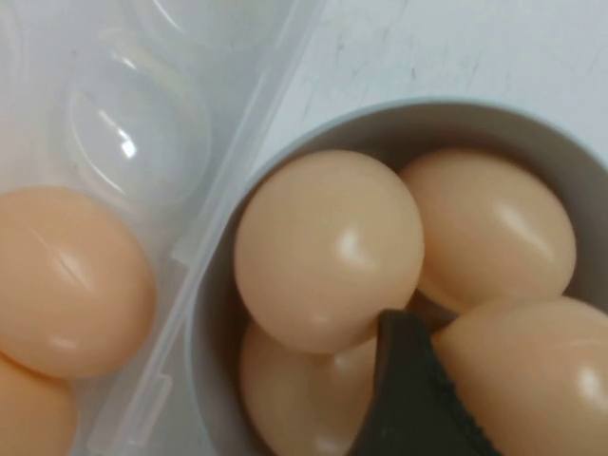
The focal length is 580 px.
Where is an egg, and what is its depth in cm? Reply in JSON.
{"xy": [79, 289], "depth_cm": 14.1}
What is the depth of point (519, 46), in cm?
18.0
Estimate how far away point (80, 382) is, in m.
0.18
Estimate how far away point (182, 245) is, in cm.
18.2
